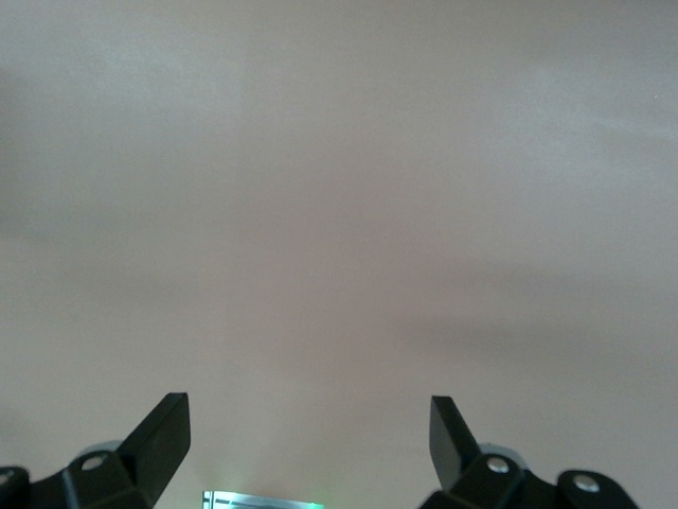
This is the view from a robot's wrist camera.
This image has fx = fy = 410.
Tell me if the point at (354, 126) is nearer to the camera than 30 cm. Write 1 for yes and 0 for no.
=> 0
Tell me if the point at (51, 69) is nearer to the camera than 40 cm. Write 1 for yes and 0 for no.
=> 0
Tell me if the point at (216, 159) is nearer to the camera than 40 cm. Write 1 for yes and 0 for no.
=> 0
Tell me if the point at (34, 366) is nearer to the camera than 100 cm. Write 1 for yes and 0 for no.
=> 1
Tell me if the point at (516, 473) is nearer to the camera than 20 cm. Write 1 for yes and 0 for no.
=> 1
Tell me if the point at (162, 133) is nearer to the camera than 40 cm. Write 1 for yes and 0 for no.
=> 0
